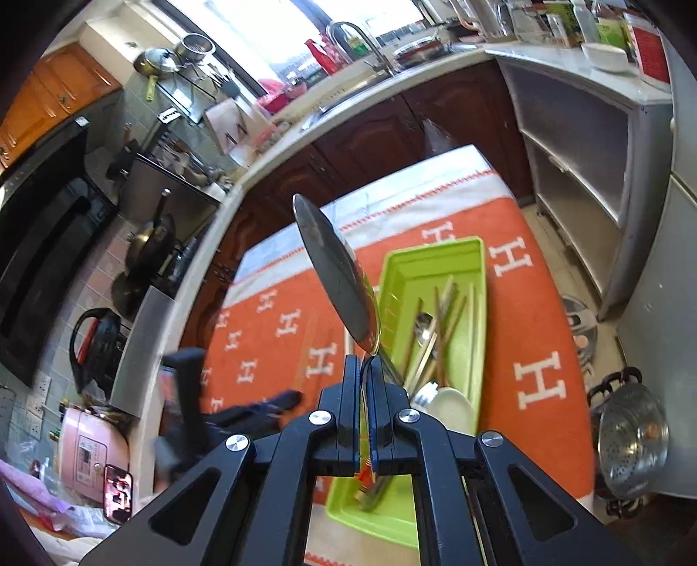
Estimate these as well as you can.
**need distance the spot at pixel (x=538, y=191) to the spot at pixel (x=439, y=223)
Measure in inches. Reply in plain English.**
Taking depth into account, the spot at pixel (x=538, y=191) and the spot at pixel (x=439, y=223) are 33.7 inches apart.

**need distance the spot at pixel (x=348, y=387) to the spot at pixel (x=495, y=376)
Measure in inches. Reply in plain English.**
Taking depth into account, the spot at pixel (x=348, y=387) and the spot at pixel (x=495, y=376) are 7.8 inches apart.

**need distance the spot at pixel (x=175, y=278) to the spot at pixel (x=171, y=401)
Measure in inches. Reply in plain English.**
Taking depth into account, the spot at pixel (x=175, y=278) and the spot at pixel (x=171, y=401) are 29.2 inches apart.

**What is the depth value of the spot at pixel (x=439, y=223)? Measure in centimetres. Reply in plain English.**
The spot at pixel (x=439, y=223) appears at a camera distance of 38.0 centimetres.

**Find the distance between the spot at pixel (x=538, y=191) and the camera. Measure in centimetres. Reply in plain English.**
In camera coordinates, the spot at pixel (x=538, y=191) has a depth of 86.6 centimetres.

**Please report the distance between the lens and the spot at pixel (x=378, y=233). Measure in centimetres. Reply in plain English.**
Measured from the camera, the spot at pixel (x=378, y=233) is 44.3 centimetres away.

